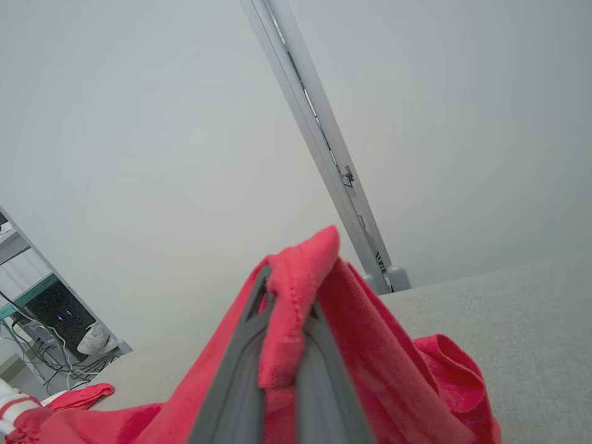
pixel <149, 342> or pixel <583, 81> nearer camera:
pixel <583, 81>
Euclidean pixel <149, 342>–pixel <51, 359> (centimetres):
127
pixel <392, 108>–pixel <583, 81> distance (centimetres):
29
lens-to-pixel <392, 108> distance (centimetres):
58
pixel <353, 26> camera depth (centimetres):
54
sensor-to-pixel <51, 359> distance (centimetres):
174
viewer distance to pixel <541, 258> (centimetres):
63
